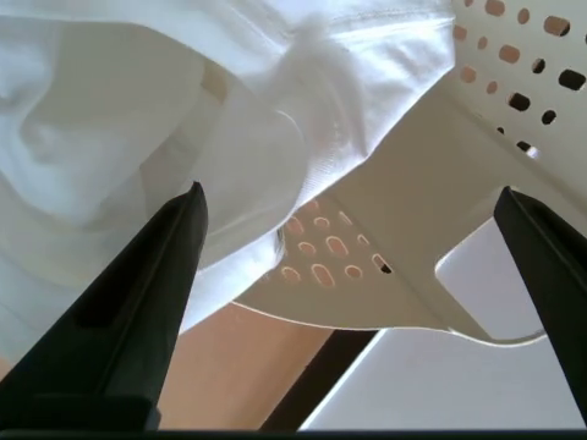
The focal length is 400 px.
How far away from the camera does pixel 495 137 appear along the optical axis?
36.4 cm

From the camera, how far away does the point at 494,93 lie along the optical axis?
0.366 meters

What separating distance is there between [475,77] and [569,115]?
9.9 centimetres

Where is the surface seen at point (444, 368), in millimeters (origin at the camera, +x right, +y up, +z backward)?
(299, -294, -754)

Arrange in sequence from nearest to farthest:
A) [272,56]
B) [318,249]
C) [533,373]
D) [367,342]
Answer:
[272,56], [318,249], [533,373], [367,342]

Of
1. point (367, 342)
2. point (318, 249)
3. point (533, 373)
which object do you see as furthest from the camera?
point (367, 342)

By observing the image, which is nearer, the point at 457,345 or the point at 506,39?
the point at 506,39

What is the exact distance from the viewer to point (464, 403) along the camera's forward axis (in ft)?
2.328

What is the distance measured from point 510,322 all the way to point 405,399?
0.938 ft

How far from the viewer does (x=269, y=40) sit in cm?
15.2

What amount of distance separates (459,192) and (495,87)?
10.9cm

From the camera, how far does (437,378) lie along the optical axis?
762mm

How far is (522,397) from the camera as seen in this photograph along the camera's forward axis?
2.073ft

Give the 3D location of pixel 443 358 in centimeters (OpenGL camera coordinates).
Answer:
(29.9, -27.7, -76.1)

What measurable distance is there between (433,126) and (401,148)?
4.0 centimetres

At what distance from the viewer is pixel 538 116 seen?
1.100ft

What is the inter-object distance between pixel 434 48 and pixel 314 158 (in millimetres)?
79

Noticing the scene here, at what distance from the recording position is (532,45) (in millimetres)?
333

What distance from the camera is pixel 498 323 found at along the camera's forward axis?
68.4 centimetres

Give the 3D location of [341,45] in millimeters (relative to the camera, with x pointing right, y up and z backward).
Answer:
(20, 70, -157)

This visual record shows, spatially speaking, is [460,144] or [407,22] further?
[460,144]

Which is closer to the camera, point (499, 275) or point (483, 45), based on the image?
point (483, 45)
